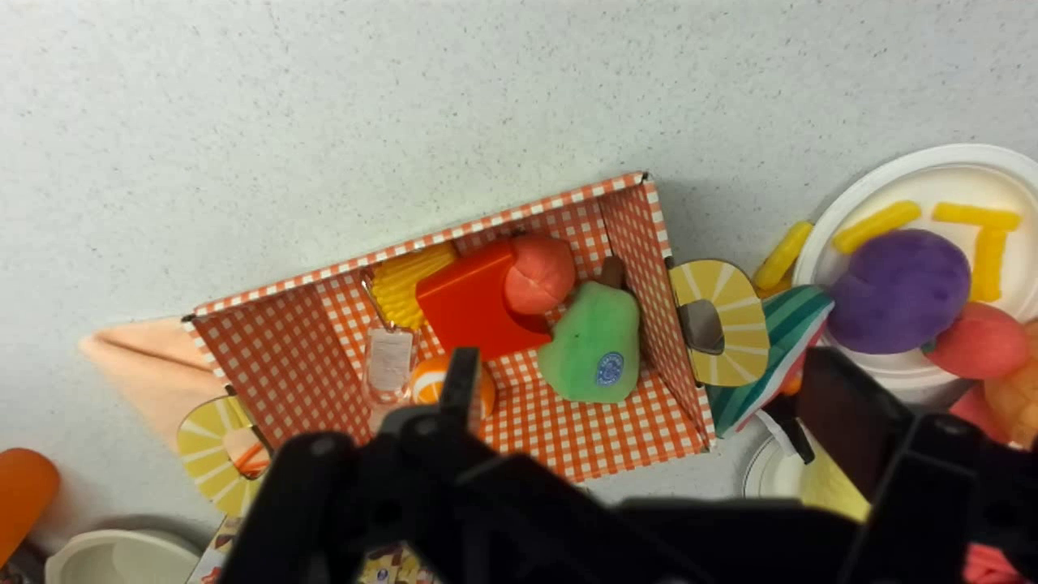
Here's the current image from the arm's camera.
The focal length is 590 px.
Question: 2 cm of clearance, enough for the pink ball? Reply YES or NO.
Answer: NO.

Question: Using depth, how far is the pink ball located at (539, 273) from the green plush located at (592, 345)? Tell me briefly.
Answer: Best guess: 5.9 cm.

